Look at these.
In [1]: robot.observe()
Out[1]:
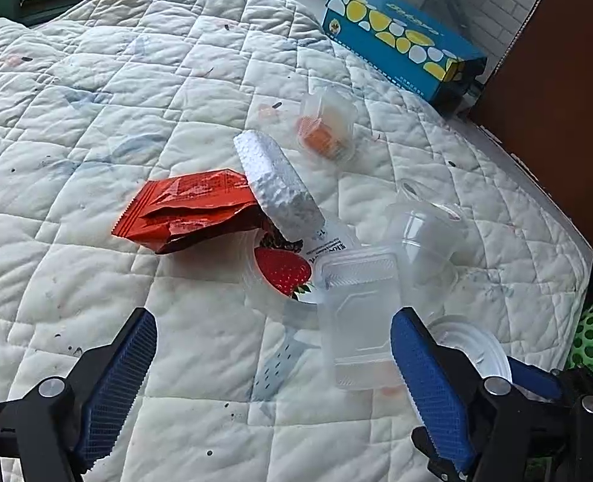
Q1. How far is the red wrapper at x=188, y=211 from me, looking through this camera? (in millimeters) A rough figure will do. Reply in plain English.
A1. The camera is separated from the red wrapper at x=188, y=211 by 225 mm.

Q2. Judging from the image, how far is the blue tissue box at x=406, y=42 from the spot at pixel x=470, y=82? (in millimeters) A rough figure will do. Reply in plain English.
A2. The actual distance between the blue tissue box at x=406, y=42 and the spot at pixel x=470, y=82 is close to 147 mm.

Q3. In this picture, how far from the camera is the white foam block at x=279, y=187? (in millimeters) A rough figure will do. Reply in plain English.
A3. The distance between the camera and the white foam block at x=279, y=187 comes out to 203 mm.

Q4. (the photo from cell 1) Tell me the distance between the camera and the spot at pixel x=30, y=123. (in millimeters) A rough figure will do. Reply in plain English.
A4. The spot at pixel x=30, y=123 sits 260 mm from the camera.

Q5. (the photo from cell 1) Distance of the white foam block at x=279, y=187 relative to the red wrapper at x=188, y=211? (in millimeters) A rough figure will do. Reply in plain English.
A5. Taking depth into account, the red wrapper at x=188, y=211 and the white foam block at x=279, y=187 are 63 mm apart.

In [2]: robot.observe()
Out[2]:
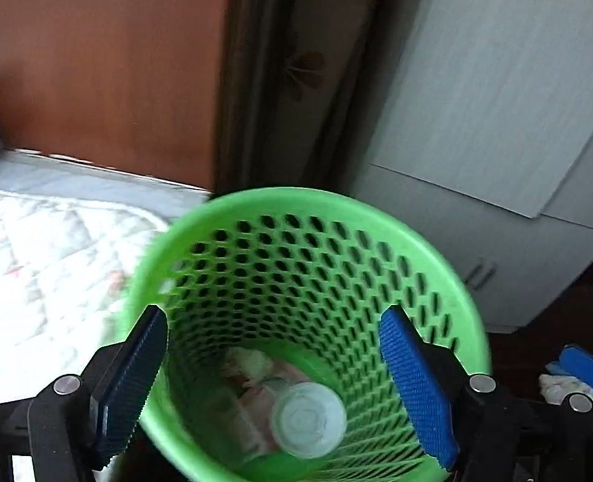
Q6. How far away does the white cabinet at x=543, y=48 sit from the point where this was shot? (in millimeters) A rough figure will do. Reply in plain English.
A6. From where the picture was taken, the white cabinet at x=543, y=48 is about 399 mm away.

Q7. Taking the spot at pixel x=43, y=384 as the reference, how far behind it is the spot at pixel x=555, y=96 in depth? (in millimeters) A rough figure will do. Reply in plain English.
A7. The camera's distance to the spot at pixel x=555, y=96 is greater than its distance to the spot at pixel x=43, y=384 by 234 mm.

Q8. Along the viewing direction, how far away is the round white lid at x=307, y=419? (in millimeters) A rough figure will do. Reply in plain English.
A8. Seen from the camera, the round white lid at x=307, y=419 lies at a depth of 411 mm.

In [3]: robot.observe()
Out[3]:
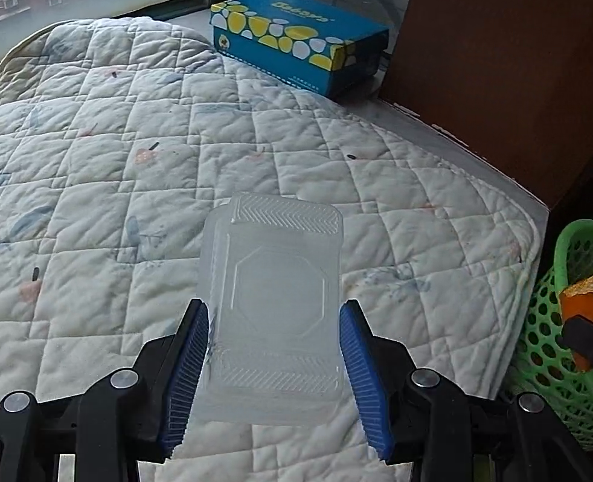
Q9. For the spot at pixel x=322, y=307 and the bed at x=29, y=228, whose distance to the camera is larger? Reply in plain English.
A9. Between the spot at pixel x=322, y=307 and the bed at x=29, y=228, the object deeper in the scene is the bed at x=29, y=228.

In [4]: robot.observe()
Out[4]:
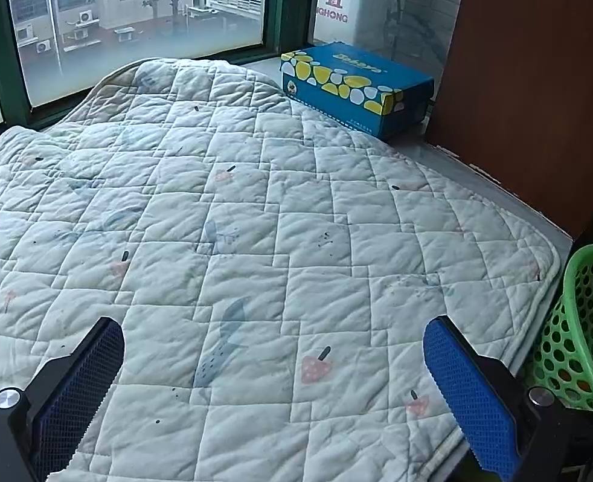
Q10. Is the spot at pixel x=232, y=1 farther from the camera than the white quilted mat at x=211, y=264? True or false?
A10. True

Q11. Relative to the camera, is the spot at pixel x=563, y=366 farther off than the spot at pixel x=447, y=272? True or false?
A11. False

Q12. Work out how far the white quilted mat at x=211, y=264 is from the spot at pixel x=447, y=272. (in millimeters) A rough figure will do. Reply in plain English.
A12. The white quilted mat at x=211, y=264 and the spot at pixel x=447, y=272 are 245 mm apart.

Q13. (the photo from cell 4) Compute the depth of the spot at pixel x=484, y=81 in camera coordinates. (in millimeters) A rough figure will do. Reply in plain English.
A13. The image puts the spot at pixel x=484, y=81 at a depth of 446 mm.

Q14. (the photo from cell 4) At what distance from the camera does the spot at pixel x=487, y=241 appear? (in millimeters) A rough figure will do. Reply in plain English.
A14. The distance from the camera to the spot at pixel x=487, y=241 is 414 mm.

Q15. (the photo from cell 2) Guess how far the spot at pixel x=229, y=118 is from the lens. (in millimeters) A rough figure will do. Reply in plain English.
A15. The camera depth at the spot at pixel x=229, y=118 is 329 mm.

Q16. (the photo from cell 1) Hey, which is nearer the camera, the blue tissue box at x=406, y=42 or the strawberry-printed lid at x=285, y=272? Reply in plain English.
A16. In the depth comparison of the blue tissue box at x=406, y=42 and the strawberry-printed lid at x=285, y=272, the closer one is the strawberry-printed lid.

